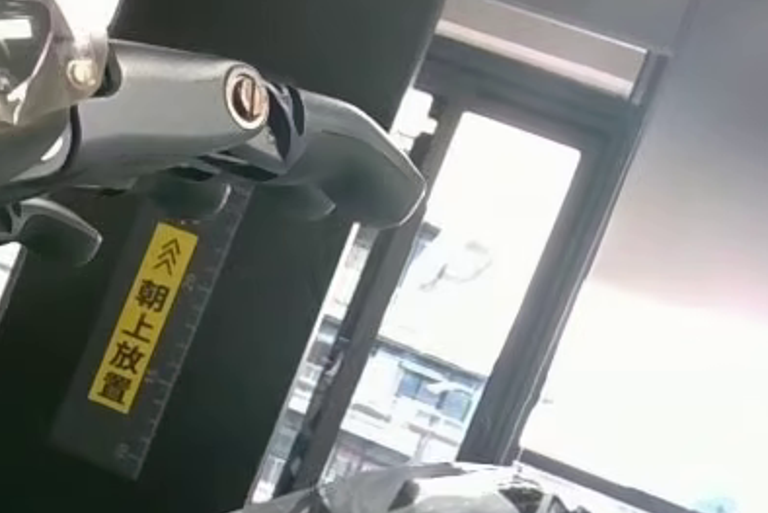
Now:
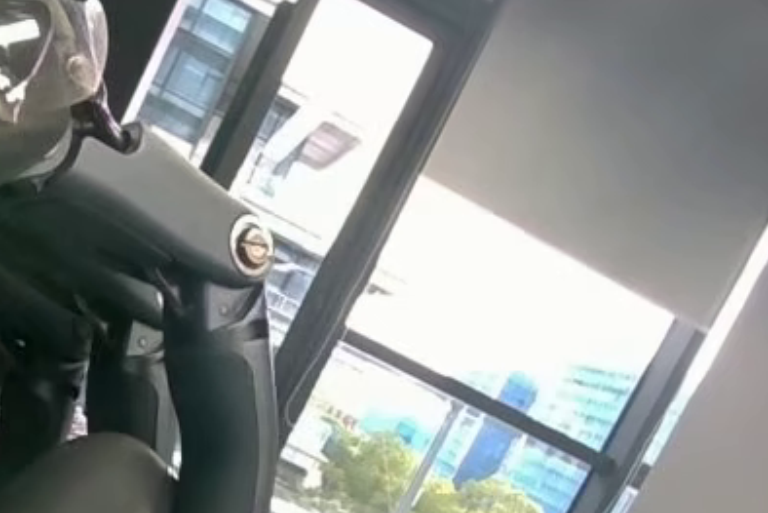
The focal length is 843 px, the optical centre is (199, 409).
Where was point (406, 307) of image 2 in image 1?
[585, 419]
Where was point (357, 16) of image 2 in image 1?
[497, 136]
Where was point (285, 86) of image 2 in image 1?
[429, 212]
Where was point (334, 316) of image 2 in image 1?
[506, 436]
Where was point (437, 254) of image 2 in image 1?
[613, 361]
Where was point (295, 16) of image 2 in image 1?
[434, 146]
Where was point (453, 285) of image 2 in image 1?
[635, 392]
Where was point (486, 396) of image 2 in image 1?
[680, 507]
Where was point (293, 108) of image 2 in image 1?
[435, 232]
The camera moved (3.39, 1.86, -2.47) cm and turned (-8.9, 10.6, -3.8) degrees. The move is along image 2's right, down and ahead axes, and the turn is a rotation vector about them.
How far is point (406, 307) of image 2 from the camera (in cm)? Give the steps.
Match in image 1: (585, 419)
Lens distortion: small
Corrected for the turn = (585, 419) rotated by (8.9, -10.6, 3.8) degrees = (414, 310)
Parallax in x = 414 - 406 = 8 px, too small to triangulate
Depth ~ 333.8 cm
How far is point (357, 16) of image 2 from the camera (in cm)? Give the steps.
Match in image 1: (497, 136)
Lens distortion: small
Corrected for the turn = (497, 136) rotated by (8.9, -10.6, 3.8) degrees = (365, 16)
Parallax in x = 365 - 357 = 8 px, too small to triangulate
Depth ~ 324.5 cm
